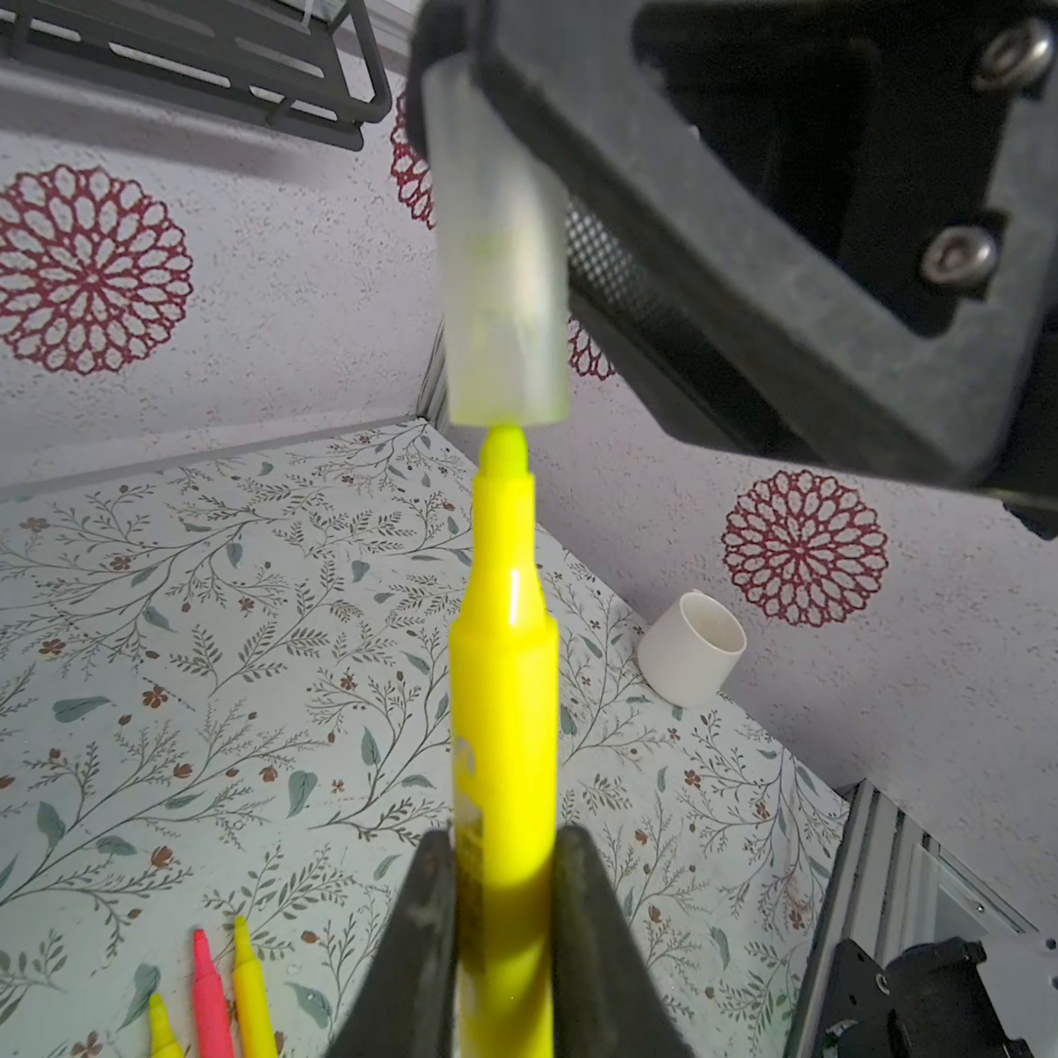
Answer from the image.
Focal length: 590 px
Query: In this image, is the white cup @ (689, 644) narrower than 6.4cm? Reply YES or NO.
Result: NO.
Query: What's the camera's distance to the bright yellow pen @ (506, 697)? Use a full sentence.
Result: The camera is separated from the bright yellow pen @ (506, 697) by 7.6cm.
